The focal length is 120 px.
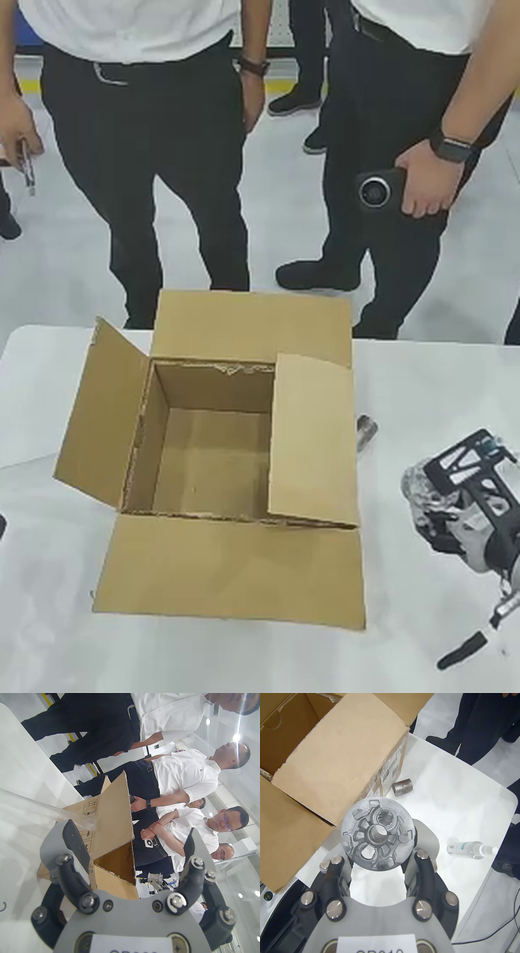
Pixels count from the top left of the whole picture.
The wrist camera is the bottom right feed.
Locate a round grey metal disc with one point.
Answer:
(377, 833)

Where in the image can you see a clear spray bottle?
(470, 848)

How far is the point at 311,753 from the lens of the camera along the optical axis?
17.7 centimetres

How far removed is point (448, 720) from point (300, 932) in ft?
6.875

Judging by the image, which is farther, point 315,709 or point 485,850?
point 315,709

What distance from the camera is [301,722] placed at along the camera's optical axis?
0.975 ft

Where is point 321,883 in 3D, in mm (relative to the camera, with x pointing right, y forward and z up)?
(-45, 75, -40)

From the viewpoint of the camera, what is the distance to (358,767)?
197 millimetres

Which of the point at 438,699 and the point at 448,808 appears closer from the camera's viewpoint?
the point at 448,808

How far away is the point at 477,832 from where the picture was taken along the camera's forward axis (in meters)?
0.347

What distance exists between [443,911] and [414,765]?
0.392 meters

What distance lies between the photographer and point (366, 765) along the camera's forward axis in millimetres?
200

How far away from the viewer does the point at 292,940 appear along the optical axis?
53.6 centimetres

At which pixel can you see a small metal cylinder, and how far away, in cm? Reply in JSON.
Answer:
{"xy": [401, 788], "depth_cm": 33.5}

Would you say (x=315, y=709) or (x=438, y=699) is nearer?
(x=315, y=709)

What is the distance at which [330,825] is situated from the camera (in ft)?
0.606

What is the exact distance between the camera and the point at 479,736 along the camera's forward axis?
1.609ft

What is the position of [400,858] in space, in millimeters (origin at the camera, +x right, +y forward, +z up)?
(8, 91, -28)

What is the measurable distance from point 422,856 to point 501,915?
50.10 inches

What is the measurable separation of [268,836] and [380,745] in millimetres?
230
